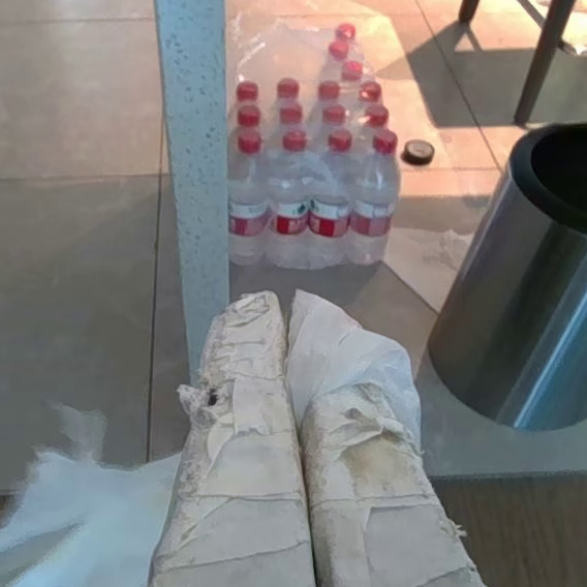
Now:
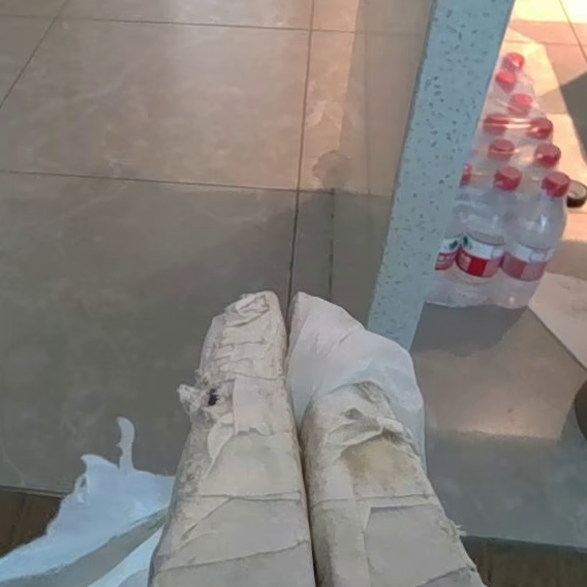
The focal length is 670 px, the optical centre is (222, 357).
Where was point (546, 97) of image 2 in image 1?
[393, 65]
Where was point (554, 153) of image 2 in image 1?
[382, 113]
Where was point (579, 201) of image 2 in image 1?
[425, 158]
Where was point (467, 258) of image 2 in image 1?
[317, 221]
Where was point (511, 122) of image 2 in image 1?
[342, 87]
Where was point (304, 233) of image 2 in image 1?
[168, 214]
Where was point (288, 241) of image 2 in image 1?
[153, 224]
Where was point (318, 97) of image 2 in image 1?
hidden
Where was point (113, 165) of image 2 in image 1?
out of view
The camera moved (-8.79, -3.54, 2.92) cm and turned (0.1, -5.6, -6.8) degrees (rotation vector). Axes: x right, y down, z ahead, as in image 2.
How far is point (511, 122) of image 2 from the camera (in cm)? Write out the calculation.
Match in image 1: (342, 87)
Lens distortion: small
Without the rotation = (342, 87) rotated by (-0.1, 5.6, 6.8) degrees = (443, 102)
Disparity in x = 443 - 511 = -68 px
Pixels from centre = 443 - 222 = 221 px
Depth = (focal length * move right - pixels from centre * move ahead) / disparity = (670 * (-8.79) - 221 * 2.92) / (-68) = (-5889.3 - 645.32) / (-68) = -6534.62 / (-68) = 96.1 cm
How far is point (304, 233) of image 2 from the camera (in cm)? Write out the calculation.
Match in image 1: (168, 214)
Lens distortion: small
Without the rotation = (168, 214) rotated by (-0.1, 5.6, 6.8) degrees = (251, 214)
Disparity in x = 251 - 304 = -53 px
Pixels from centre = 251 - 222 = 29 px
Depth = (focal length * move right - pixels from centre * move ahead) / disparity = (670 * (-8.79) - 29 * 2.92) / (-53) = (-5889.3 - 84.68) / (-53) = -5973.98 / (-53) = 112.7 cm
